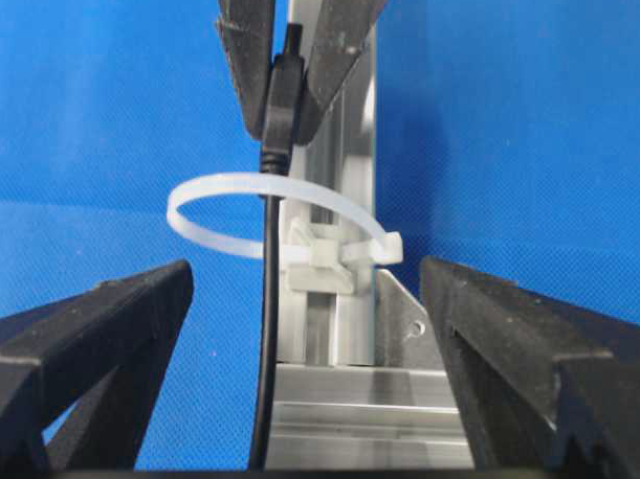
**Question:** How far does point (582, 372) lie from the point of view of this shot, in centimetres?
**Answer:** 8.3 cm

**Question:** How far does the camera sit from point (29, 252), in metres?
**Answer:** 0.226 m

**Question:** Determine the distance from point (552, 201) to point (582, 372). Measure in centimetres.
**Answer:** 16.6 cm

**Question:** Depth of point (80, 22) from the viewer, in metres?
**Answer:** 0.264 m

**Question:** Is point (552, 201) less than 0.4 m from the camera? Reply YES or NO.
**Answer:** YES

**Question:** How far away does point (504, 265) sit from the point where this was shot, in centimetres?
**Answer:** 22.9 cm

